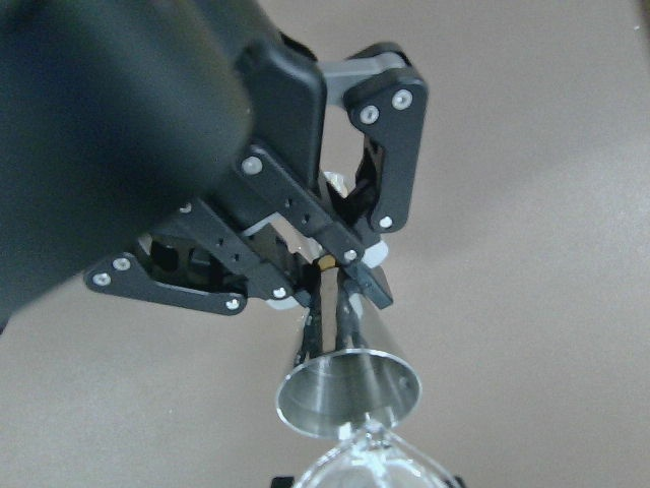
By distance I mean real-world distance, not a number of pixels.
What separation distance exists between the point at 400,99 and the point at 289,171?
3.4 cm

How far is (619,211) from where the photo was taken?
30.8cm

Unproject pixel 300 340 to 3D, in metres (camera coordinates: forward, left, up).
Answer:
(0.146, 0.008, -0.030)

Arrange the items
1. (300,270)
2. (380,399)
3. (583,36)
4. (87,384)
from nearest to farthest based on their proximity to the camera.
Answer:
1. (380,399)
2. (300,270)
3. (583,36)
4. (87,384)

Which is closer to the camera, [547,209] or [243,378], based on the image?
[547,209]

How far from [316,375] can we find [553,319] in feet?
0.744

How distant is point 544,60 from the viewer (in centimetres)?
29.8

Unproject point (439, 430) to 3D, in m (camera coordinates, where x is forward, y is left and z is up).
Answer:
(0.330, -0.080, -0.132)

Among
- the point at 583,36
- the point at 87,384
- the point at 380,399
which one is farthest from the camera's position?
the point at 87,384

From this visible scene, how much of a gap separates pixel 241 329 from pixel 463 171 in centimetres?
18.5

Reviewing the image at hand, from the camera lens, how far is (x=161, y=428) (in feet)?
1.107

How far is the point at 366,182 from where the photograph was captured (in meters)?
0.151

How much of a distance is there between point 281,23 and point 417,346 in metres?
0.232

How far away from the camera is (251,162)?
0.118 m

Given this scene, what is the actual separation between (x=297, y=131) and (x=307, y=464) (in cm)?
28.5

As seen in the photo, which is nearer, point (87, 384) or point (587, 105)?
point (587, 105)

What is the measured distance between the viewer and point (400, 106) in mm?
118

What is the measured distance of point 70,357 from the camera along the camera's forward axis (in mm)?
334

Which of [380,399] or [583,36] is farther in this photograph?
[583,36]

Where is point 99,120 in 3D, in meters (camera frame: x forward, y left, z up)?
(0.049, 0.023, 0.013)

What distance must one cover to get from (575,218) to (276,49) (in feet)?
0.884

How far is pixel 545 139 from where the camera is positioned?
304mm

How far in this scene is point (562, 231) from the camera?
0.311m
